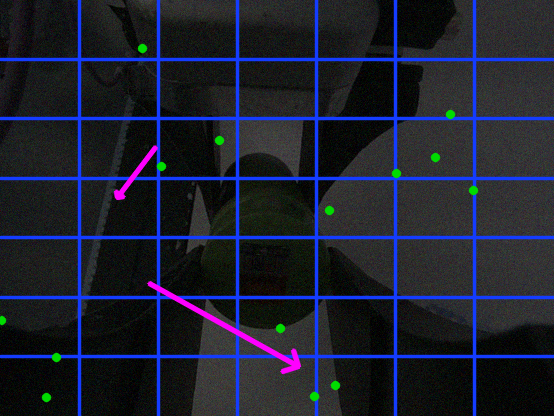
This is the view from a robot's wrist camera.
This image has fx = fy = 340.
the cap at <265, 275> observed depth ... 0.127 m
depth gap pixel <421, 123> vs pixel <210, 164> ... 0.259 m
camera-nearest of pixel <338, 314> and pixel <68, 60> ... pixel <338, 314>
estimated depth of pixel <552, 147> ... 0.388 m
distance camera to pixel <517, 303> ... 0.349 m
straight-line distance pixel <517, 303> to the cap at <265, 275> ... 0.345 m
